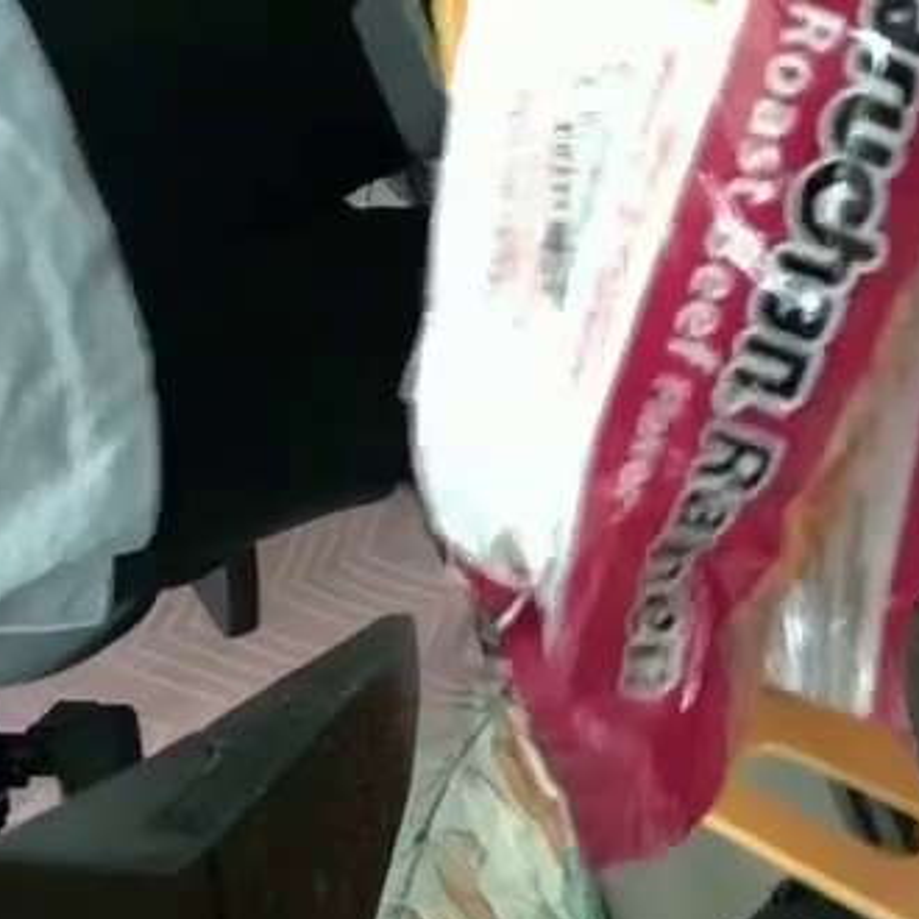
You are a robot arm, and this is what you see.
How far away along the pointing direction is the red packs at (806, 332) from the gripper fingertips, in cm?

~1.8 cm

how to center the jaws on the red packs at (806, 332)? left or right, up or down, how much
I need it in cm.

right 1.8 cm, then up 3.6 cm

